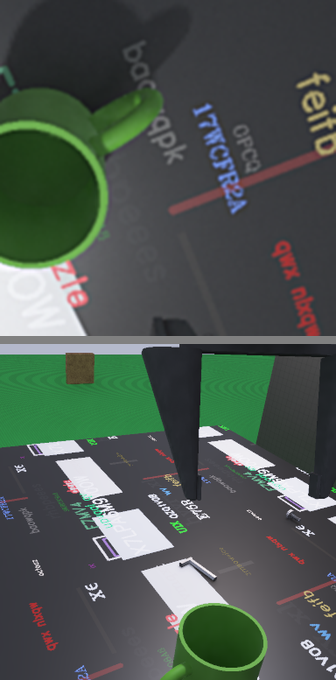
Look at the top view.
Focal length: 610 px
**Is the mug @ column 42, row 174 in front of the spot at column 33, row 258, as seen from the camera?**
no

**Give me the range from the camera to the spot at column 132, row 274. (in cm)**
36.3 cm

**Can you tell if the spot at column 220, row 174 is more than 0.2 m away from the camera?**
yes

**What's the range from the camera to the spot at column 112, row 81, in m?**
0.327 m

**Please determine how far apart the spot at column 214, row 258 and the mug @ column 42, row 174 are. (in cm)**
11.2 cm

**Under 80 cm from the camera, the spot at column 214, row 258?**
yes

